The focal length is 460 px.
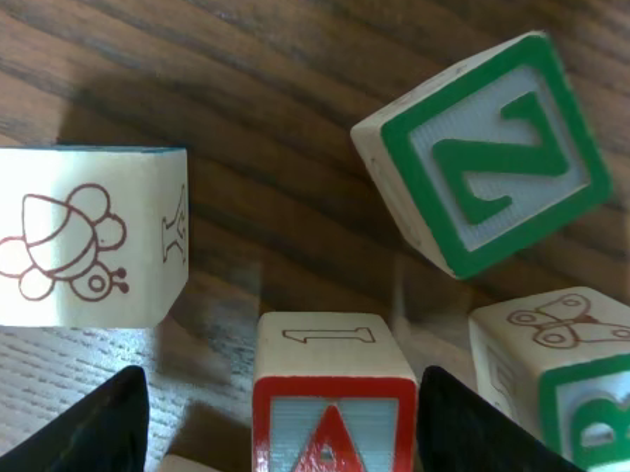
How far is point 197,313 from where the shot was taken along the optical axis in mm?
107

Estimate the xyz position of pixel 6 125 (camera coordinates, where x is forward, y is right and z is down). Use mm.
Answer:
(95, -68, -24)

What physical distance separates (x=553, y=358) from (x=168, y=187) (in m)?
0.08

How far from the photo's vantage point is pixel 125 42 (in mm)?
94

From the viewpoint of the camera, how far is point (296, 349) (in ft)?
0.29

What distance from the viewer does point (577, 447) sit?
87mm

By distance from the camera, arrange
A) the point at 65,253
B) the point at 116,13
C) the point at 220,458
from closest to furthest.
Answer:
1. the point at 65,253
2. the point at 116,13
3. the point at 220,458

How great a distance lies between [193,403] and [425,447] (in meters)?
0.06

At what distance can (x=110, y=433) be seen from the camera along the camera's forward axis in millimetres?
73

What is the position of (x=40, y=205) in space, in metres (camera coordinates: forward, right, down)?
(0.069, -0.044, -0.005)

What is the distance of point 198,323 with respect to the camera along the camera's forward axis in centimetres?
10.8

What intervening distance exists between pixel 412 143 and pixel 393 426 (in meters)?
0.05

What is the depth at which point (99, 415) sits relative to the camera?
0.230ft

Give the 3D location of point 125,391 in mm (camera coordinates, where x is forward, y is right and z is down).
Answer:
(80, -34, 28)

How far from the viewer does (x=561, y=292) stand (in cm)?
11.2

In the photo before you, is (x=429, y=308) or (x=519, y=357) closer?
(x=519, y=357)

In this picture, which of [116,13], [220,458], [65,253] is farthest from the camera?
[220,458]

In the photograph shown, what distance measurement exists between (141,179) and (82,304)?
0.92 inches

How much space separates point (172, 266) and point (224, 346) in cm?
3.3

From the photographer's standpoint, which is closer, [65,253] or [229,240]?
[65,253]

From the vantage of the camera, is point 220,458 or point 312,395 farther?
point 220,458

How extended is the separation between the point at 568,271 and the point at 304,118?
2.85 inches

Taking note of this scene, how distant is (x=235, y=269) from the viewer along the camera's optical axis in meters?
0.11
